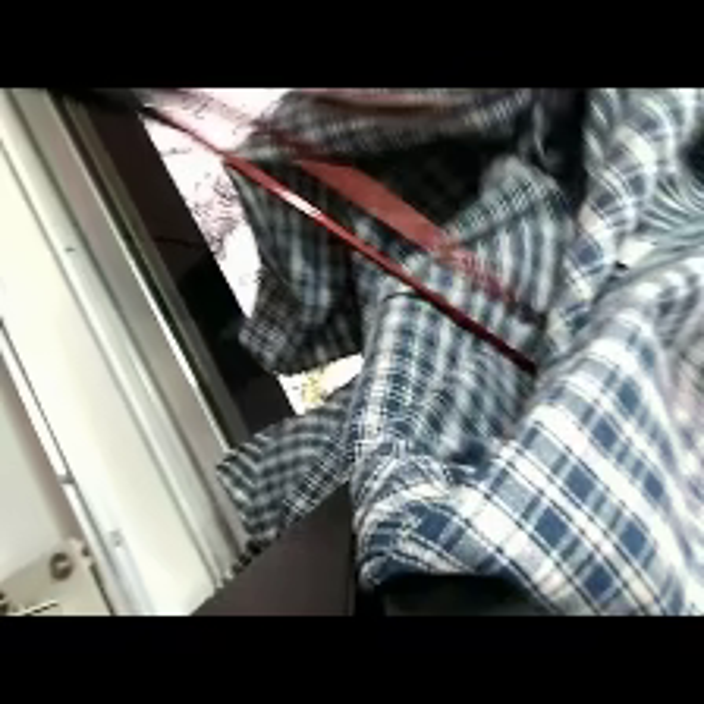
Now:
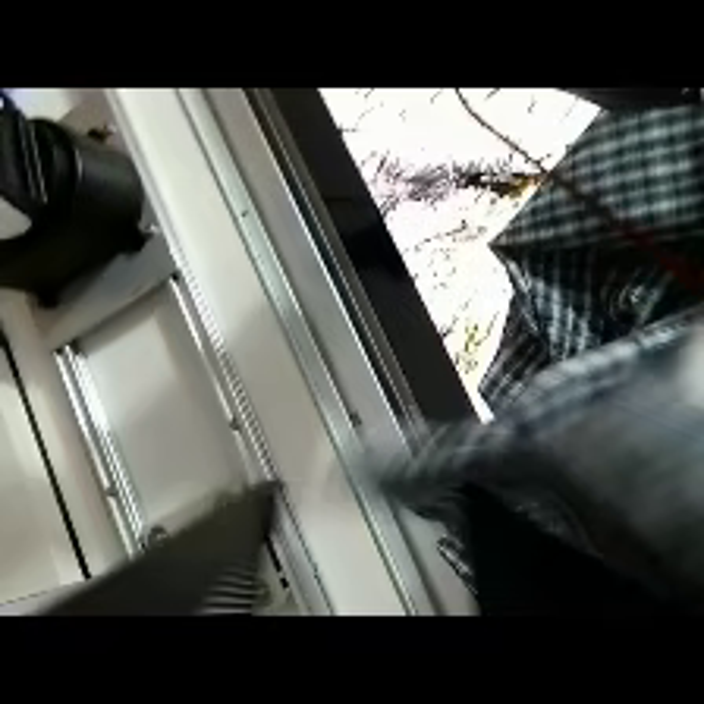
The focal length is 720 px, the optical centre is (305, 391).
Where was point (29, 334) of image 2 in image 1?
out of view
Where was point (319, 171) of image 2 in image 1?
[149, 202]
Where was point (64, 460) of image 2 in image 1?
out of view
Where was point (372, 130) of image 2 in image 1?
[199, 157]
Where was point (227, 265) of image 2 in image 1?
[54, 308]
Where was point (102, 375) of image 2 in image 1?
out of view
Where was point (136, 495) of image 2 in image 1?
out of view
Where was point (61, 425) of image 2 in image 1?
out of view
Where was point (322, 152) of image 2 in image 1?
[151, 182]
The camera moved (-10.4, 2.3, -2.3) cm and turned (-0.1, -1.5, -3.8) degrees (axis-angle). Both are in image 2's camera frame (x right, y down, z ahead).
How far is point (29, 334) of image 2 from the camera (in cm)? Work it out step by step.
Match in image 1: out of view, so can't triangulate
Estimated depth ≈ 59.8 cm
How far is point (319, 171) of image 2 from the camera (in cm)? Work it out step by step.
Match in image 1: (149, 202)
Lens distortion: small
With the camera's turn undone = (149, 202) rotated by (0.1, 1.5, 3.8) degrees = (181, 192)
Parallax in x = 181 − 319 = -138 px
Pixels from centre = 181 − 305 = -124 px
Depth = (focal length × move right − pixels from centre × move ahead) / parallax = (720 × (-10.4) − (-124) × (-2.3)) / (-138) = (-7488 − 285.2) / (-138) = -7773.2 / (-138) = 56.3 cm
